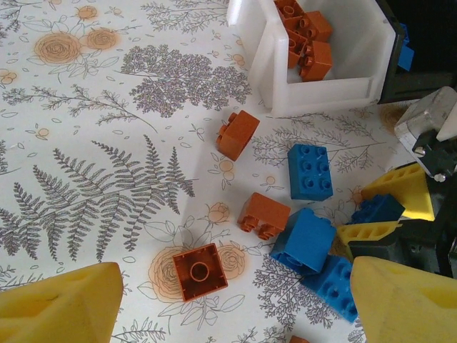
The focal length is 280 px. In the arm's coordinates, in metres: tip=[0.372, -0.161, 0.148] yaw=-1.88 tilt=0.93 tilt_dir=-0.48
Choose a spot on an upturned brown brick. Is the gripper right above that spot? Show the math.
Upturned brown brick: at (200, 270)
Spot straight below the gripper: (200, 291)
Gap right in the picture ≈ 0.000 m
Gap up in the picture ≈ 0.015 m
Picture right, in the arm's axes = (cos(yaw), sin(yaw)) = (cos(-1.88), sin(-1.88)) = (-0.304, -0.953)
Picture up, in the arm's axes = (-sin(yaw), cos(yaw)) = (0.953, -0.304)
Move = gap right × picture right + gap up × picture up = 0.000 × (-0.304, -0.953) + 0.015 × (0.953, -0.304) = (0.014, -0.005) m
New position = tip + move = (0.372, -0.161) + (0.014, -0.005) = (0.386, -0.166) m
Distance to move = √(0.014² + (-0.005)²) = 0.015 m
Lined up (within 0.02 m)? 0.015 < 0.02, so yes
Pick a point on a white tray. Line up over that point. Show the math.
White tray: at (314, 89)
Spot straight below the gripper: (200, 291)
Gap right in the picture ≈ 0.095 m
Gap up in the picture ≈ 0.169 m
Picture right, in the arm's axes = (cos(yaw), sin(yaw)) = (cos(-1.88), sin(-1.88)) = (-0.304, -0.953)
Picture up, in the arm's axes = (-sin(yaw), cos(yaw)) = (0.953, -0.304)
Move = gap right × picture right + gap up × picture up = 0.095 × (-0.304, -0.953) + 0.169 × (0.953, -0.304) = (0.132, -0.142) m
New position = tip + move = (0.372, -0.161) + (0.132, -0.142) = (0.504, -0.303) m
Distance to move = √(0.132² + (-0.142)²) = 0.194 m
Lined up before the move (within 0.02 m)? 0.194 ≥ 0.02, so no
